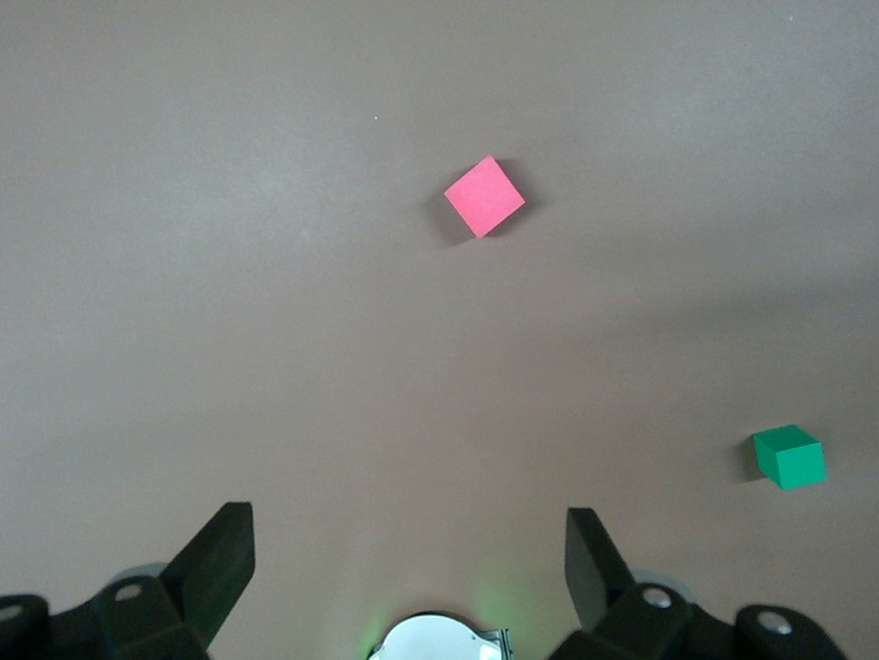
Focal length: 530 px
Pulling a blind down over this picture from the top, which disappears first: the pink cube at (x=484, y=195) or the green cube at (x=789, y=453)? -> the pink cube
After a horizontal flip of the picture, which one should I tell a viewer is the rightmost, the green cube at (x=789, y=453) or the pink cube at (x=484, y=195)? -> the pink cube
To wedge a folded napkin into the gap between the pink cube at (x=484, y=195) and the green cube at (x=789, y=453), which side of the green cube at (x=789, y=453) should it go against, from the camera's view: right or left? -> left
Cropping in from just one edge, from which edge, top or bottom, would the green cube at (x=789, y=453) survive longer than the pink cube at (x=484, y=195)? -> top
